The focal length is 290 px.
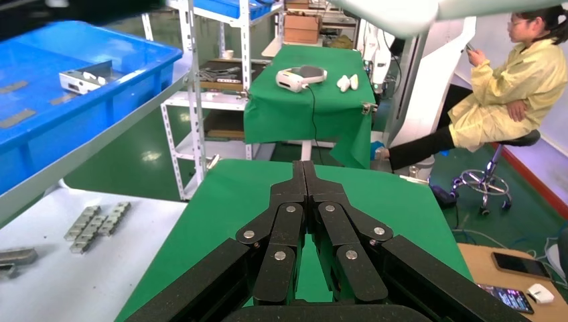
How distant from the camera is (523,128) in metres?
1.380

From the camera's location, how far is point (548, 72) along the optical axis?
124.4cm
